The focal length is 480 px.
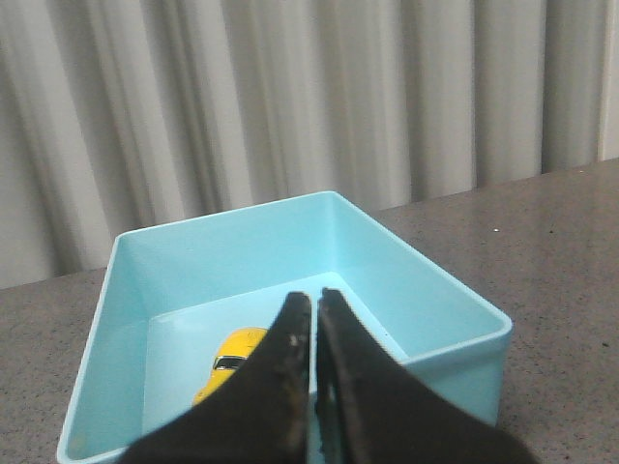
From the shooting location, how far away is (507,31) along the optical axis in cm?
74.5

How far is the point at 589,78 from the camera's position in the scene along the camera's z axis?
80.6 cm

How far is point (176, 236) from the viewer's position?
489mm

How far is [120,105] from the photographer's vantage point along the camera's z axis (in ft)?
2.124

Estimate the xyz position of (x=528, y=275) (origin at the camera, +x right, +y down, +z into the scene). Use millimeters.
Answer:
(240, 68, 528)

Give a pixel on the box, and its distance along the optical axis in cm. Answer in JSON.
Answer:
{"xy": [388, 260], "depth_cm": 40.7}

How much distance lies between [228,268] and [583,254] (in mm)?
407

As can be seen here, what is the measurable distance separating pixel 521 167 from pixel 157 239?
2.053 ft

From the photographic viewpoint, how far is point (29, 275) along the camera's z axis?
2.132ft

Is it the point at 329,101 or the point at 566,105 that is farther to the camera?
the point at 566,105

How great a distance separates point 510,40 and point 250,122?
42.9 cm

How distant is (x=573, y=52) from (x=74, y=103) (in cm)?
76.3

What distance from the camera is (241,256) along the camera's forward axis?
51.4cm

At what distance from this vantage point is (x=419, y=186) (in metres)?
0.788

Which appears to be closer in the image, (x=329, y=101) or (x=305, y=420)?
(x=305, y=420)

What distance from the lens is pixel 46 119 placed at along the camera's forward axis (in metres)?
0.616

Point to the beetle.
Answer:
(233, 365)

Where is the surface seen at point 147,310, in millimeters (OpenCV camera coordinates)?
(-171, 103, 503)

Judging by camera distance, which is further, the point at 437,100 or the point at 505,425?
the point at 437,100
